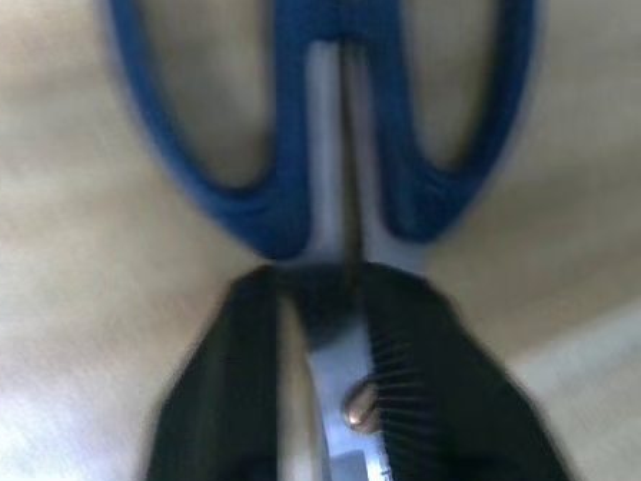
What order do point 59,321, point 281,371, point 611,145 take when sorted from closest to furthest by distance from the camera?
point 281,371
point 59,321
point 611,145

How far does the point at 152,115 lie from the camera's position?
9.1cm

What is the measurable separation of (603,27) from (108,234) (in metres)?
0.108

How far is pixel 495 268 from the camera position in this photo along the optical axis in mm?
121

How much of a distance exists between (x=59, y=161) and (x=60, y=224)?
0.011m

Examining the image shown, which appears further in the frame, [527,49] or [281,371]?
[527,49]

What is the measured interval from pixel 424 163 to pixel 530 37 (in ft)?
0.112

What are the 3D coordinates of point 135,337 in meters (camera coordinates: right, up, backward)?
(-0.034, -0.018, -0.101)

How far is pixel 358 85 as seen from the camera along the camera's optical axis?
96 mm

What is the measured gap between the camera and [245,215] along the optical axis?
9.4cm

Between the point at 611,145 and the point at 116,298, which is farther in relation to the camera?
the point at 611,145

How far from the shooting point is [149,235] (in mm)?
98

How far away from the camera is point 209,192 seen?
95 millimetres

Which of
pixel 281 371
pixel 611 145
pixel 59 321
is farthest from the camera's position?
pixel 611 145

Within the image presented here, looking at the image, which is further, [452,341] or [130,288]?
[130,288]

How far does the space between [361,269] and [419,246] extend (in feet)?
0.051

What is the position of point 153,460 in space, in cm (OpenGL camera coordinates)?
(-1.9, -2.6, -6.4)

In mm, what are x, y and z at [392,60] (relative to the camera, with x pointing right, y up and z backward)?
(12, 31, -97)

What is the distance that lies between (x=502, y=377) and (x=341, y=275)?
34 mm

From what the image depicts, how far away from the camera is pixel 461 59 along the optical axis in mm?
111

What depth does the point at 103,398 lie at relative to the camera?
0.333ft

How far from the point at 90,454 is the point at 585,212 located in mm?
114

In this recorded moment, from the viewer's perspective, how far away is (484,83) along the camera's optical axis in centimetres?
11.3
